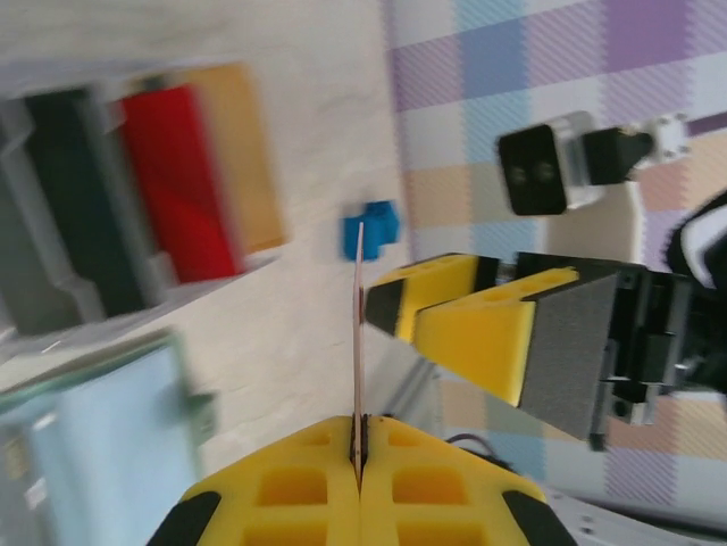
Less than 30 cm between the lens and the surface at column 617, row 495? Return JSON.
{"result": false}
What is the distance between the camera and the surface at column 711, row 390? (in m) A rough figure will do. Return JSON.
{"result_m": 0.22}
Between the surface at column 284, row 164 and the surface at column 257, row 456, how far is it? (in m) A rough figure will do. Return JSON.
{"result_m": 0.32}
